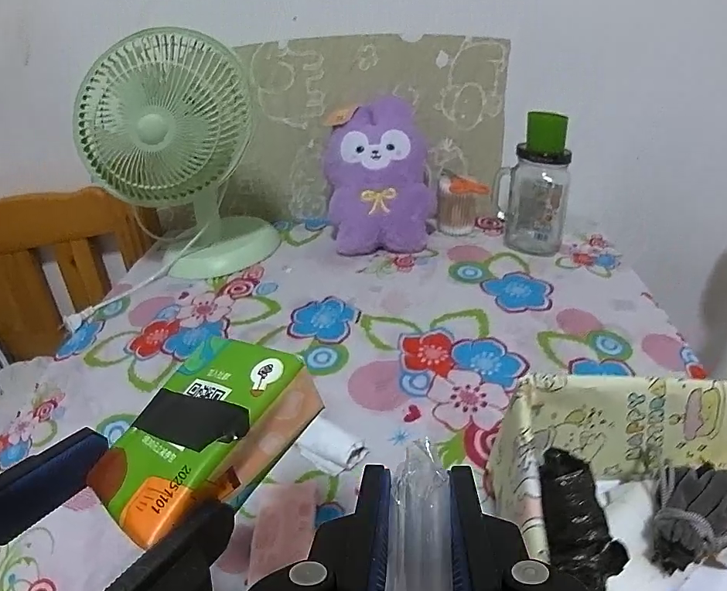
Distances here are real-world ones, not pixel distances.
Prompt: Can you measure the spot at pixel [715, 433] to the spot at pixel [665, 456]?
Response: 4.0 cm

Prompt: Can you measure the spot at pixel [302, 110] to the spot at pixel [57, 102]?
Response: 44.3 cm

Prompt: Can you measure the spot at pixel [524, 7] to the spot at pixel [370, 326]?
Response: 50.5 cm

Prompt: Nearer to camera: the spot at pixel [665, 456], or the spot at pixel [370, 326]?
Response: The spot at pixel [665, 456]

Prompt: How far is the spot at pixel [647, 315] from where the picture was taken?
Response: 47.2 cm

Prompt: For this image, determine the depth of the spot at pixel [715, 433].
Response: 24.2 cm

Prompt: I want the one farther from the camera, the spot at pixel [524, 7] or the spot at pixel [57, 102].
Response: The spot at pixel [57, 102]

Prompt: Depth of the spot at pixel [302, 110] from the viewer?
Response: 67.1 cm

